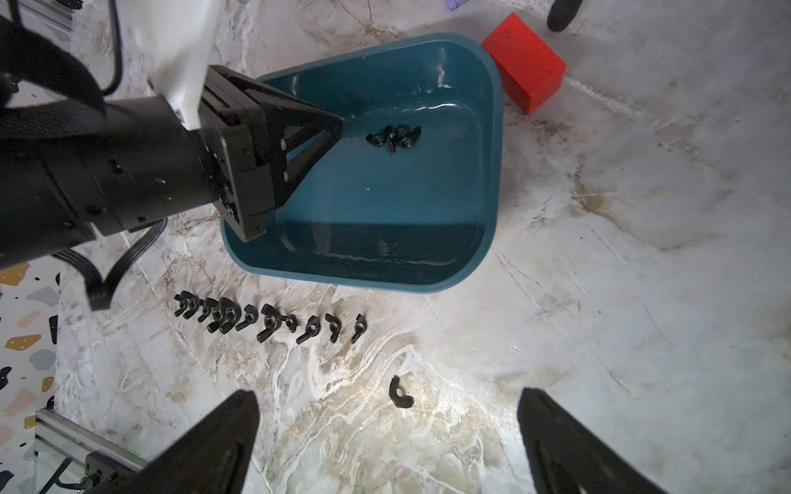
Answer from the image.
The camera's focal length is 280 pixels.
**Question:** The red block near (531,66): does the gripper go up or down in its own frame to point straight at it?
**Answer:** up

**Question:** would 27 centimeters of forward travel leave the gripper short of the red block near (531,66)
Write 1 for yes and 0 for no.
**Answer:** 0

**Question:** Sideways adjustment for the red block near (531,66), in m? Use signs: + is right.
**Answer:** 0.099

